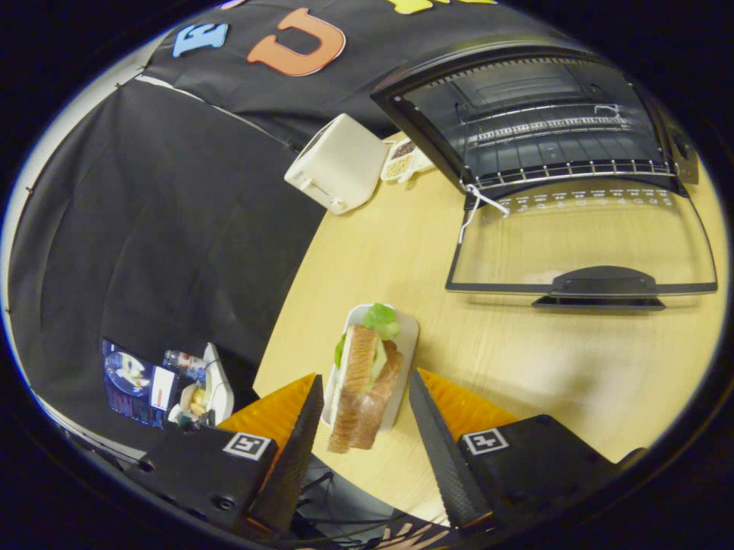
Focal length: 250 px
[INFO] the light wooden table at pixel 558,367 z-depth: 13.9 centimetres
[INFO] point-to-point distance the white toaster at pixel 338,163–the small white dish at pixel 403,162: 12.2 centimetres
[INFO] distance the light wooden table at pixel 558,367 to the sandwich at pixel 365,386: 15.1 centimetres
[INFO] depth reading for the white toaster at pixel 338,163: 37.9 centimetres
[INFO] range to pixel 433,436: 7.9 centimetres
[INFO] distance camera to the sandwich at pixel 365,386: 13.5 centimetres
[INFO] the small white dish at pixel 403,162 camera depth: 41.4 centimetres
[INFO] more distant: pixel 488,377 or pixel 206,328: Pixel 206,328
